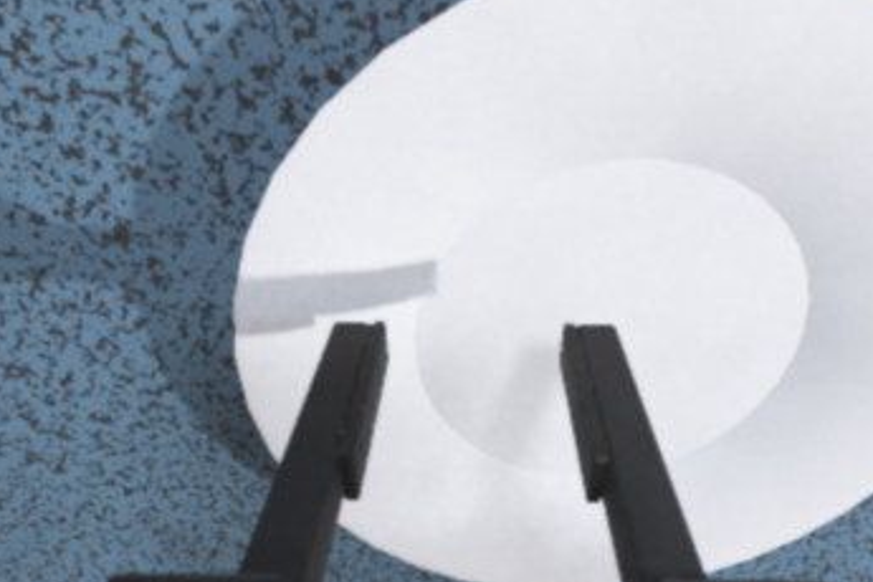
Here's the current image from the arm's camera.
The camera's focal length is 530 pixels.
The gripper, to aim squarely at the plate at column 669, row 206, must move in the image up.
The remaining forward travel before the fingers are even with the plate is 2 centimetres.
